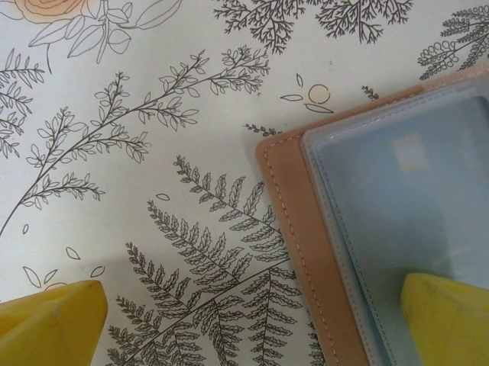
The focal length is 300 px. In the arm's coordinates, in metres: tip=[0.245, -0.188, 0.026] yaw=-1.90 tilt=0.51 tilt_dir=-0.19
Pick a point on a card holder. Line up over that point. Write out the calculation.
Card holder: at (302, 229)
Where the gripper would land: (255, 280)
Offset right in the picture ≈ 0.016 m
Offset up in the picture ≈ 0.018 m
Picture right, in the arm's axes = (cos(yaw), sin(yaw)) = (cos(-1.90), sin(-1.90)) = (-0.323, -0.946)
Picture up, in the arm's axes = (-sin(yaw), cos(yaw)) = (0.946, -0.323)
Move = offset right * picture right + offset up * picture up = 0.016 * (-0.323, -0.946) + 0.018 * (0.946, -0.323) = (0.012, -0.021) m
New position = tip + move = (0.245, -0.188) + (0.012, -0.021) = (0.257, -0.209) m
Length of the move = sqrt(0.012^2 + (-0.021)^2) = 0.024 m
Already lined up (within 0.02 m)? 0.024 >= 0.02, so no
